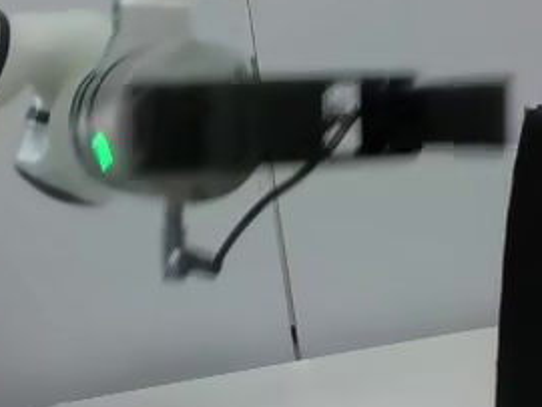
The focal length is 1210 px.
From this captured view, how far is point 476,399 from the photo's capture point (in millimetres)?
724

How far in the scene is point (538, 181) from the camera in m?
0.316

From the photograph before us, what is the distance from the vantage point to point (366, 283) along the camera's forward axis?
87.0cm

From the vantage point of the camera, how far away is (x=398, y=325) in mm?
878

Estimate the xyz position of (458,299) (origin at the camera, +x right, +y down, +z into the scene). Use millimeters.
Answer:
(135, 69, 880)

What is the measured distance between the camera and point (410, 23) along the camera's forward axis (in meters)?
0.842

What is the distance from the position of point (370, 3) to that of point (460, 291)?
0.218 m

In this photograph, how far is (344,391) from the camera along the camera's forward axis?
0.773 m

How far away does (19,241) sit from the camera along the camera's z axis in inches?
33.05

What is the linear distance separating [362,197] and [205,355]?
15.8 centimetres

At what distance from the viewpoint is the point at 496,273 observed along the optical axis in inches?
34.66

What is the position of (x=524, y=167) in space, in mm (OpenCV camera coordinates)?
(67, -10, 320)

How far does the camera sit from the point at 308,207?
85.7 centimetres

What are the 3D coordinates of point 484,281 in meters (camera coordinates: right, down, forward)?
(0.154, 0.056, 0.880)
